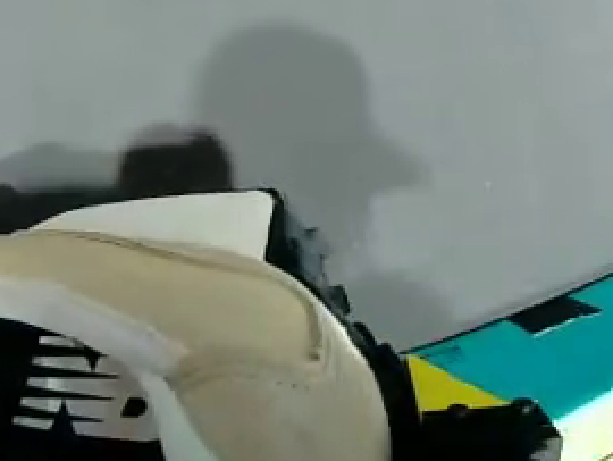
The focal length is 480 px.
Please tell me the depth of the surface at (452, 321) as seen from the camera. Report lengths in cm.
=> ~34.8cm.
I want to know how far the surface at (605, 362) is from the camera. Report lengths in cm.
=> ~24.5cm.
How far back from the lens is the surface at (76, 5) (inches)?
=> ~10.6in.
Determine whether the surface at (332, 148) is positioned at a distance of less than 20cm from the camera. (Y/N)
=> N.
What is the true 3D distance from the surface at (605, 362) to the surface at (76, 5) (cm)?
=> ~40.6cm.
